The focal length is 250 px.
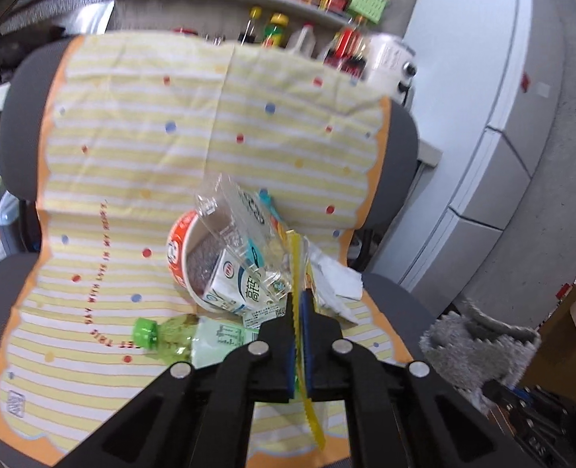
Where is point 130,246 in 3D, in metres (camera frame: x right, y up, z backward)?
(-0.253, -0.018, -0.335)

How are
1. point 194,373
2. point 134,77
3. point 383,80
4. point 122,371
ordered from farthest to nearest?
point 383,80, point 134,77, point 122,371, point 194,373

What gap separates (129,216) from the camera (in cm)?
30.7

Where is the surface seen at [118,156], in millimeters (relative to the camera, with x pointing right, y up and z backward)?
(-235, 108, -268)

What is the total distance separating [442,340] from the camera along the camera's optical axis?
19.1 centimetres

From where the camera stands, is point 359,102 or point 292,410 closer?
point 292,410

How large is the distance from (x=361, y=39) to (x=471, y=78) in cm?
34.4

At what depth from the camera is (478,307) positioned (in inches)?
35.21

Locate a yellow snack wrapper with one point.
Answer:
(296,259)

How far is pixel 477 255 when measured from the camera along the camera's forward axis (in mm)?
752

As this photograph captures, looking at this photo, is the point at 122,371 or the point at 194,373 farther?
the point at 122,371

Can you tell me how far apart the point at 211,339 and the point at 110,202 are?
25.5 cm

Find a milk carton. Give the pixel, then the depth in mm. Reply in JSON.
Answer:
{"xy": [239, 286], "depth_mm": 277}

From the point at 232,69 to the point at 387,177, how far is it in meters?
0.328

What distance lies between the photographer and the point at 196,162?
301 millimetres

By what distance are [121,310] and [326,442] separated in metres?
0.284

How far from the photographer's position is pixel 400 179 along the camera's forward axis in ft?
1.449

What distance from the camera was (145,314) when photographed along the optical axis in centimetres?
25.6

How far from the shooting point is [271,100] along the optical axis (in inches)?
12.07

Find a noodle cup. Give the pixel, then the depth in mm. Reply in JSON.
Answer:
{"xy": [179, 247], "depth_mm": 252}

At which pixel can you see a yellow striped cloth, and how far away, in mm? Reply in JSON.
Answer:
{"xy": [138, 151], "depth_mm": 274}
